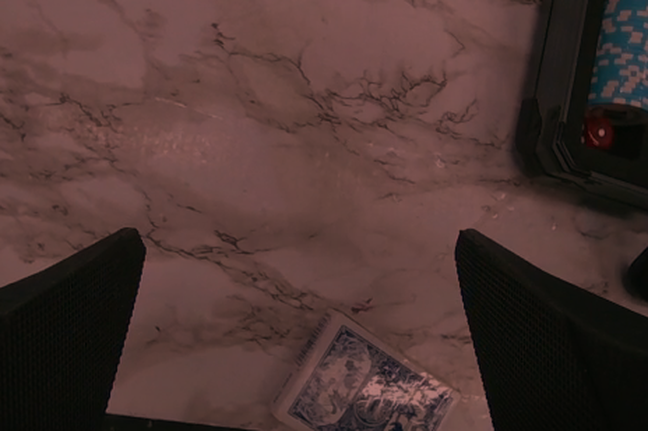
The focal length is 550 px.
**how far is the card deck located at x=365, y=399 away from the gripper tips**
0.187 m

